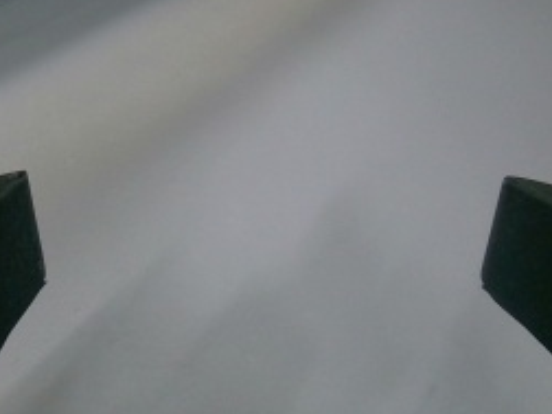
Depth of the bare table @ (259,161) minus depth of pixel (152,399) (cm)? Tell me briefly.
Measured from the camera, the bare table @ (259,161) sits behind pixel (152,399) by 4.5 centimeters.
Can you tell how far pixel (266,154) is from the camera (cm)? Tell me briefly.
From the viewpoint of this photo, pixel (266,154) is 15.9 centimeters away.
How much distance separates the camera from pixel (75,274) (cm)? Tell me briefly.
In camera coordinates, pixel (75,274) has a depth of 12.5 centimeters.
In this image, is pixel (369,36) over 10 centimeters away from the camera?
yep
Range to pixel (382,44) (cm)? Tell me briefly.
The distance from the camera to pixel (382,44) is 19.8 centimeters.
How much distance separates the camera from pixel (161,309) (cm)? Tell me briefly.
Pixel (161,309) sits 12.4 centimeters from the camera.
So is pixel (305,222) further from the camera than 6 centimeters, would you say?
yep
